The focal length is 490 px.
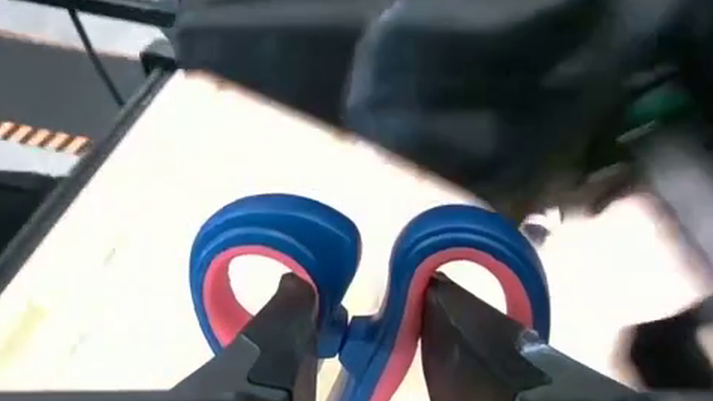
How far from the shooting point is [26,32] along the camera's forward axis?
1.91 metres

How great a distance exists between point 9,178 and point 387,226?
416 mm

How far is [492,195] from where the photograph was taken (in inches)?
4.42

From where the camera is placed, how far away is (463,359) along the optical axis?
0.07m

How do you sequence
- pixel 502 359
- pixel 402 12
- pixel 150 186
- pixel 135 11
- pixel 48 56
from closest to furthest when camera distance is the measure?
pixel 502 359, pixel 402 12, pixel 150 186, pixel 135 11, pixel 48 56

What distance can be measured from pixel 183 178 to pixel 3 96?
69.14 inches

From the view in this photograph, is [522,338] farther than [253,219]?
No

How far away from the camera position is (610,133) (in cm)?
9.8

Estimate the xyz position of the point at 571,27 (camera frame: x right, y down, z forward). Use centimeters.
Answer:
(3.8, -3.0, 8.8)

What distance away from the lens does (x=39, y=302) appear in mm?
283

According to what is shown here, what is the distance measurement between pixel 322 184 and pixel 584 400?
0.32m

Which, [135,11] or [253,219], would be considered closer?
[253,219]

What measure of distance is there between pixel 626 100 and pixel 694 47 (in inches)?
0.54

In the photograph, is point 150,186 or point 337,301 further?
point 150,186

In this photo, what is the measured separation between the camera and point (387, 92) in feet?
0.33

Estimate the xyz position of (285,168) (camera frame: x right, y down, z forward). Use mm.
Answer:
(-58, -26, 381)

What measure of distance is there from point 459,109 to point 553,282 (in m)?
0.27

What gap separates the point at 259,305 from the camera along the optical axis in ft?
0.98

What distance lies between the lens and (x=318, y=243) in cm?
9.7

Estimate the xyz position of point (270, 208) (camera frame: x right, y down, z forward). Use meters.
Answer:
(-0.018, 0.002, 0.098)

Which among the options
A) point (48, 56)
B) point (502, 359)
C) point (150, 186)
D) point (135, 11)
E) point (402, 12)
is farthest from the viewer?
point (48, 56)

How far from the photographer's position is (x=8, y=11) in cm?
199.6
